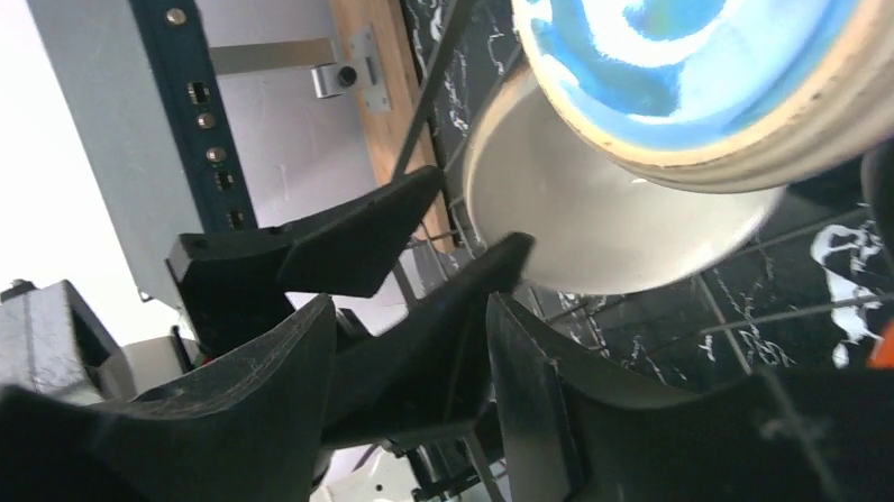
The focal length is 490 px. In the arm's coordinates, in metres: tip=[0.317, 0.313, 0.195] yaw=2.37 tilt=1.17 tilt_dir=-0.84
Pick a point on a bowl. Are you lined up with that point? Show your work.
Bowl: pixel (625, 255)
Where the gripper would land if lowered straight down: (789, 156)
Error right in the image ≈ 0.010 m (as if seen from straight overhead; perspective puts the point's pixel left of the landing spot)
Error up in the image ≈ -0.011 m
Image right, in the arm's axes = (cos(yaw), sin(yaw)) = (cos(2.37), sin(2.37)) = (-0.717, 0.697)
Image up, in the arm's axes = (-sin(yaw), cos(yaw)) = (-0.697, -0.717)
Move = error right × image right + error up × image up = 0.010 × (-0.717, 0.697) + (-0.011) × (-0.697, -0.717) = (0.000, 0.015) m
Target = tip + move = (0.317, 0.313) + (0.000, 0.015) = (0.317, 0.328) m
Distance to move = √(0.000² + 0.015²) = 0.015 m
Lined up (within 0.02 m)? 0.015 < 0.02, so yes
